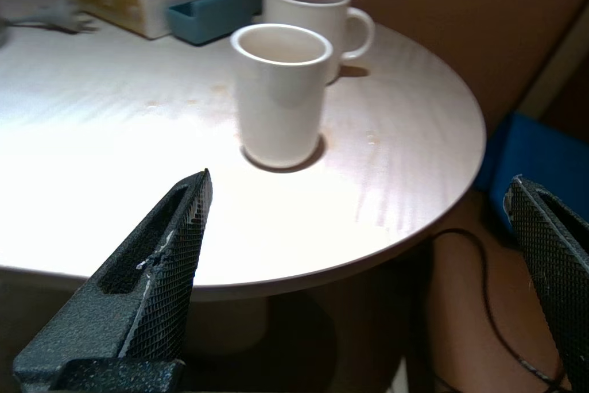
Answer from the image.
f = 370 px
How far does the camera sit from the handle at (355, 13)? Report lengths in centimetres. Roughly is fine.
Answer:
42 cm
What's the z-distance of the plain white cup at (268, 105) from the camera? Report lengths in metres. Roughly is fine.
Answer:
0.27 m
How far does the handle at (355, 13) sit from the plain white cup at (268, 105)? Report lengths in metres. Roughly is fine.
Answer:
0.22 m
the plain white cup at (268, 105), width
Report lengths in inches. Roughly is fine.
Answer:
3 in
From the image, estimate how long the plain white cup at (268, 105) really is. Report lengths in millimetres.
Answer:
115 mm
